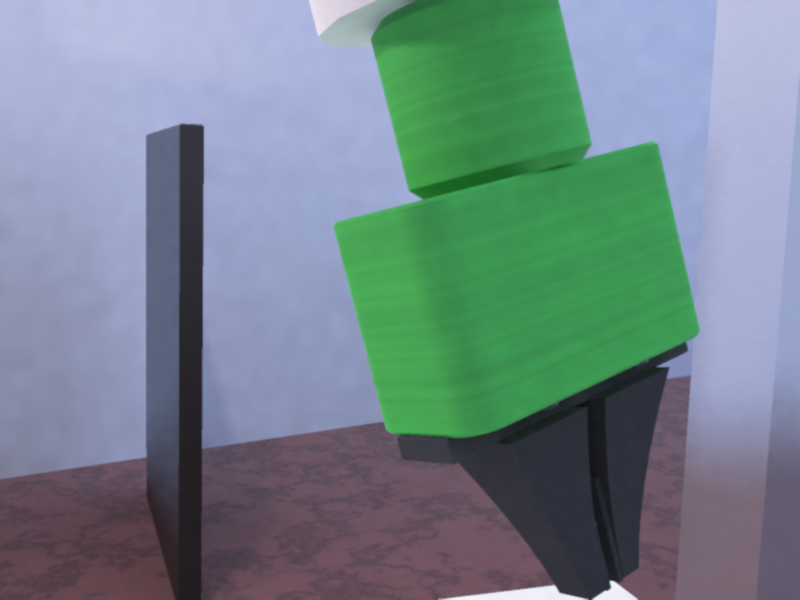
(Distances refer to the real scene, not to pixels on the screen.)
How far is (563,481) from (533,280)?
51 millimetres

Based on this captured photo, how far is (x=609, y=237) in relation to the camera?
237 mm

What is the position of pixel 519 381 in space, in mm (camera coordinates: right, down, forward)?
(26, 18, 215)

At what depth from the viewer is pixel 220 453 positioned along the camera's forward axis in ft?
10.72

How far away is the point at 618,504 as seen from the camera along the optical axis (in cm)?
25.0

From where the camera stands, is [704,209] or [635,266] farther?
[704,209]

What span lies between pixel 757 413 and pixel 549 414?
1.11 meters

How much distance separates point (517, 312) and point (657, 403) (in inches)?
2.43

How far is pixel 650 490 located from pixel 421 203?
9.785 ft

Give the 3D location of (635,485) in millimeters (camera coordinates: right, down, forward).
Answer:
(61, 48, 254)

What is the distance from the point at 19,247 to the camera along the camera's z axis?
9.455 ft

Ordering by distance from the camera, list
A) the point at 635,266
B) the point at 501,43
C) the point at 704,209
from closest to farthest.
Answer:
the point at 501,43
the point at 635,266
the point at 704,209

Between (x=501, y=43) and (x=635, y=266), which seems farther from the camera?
(x=635, y=266)

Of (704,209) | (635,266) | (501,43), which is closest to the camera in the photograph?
(501,43)

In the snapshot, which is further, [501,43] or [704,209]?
[704,209]

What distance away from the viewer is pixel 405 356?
21.9 cm

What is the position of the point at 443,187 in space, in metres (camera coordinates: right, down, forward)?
(0.010, -0.026, 0.228)

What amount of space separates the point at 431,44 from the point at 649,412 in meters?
0.11

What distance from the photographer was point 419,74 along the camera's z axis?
223 millimetres

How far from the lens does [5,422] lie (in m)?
2.92

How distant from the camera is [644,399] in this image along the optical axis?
251 mm

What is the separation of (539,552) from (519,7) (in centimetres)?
13.3

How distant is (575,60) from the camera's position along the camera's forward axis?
13.546ft
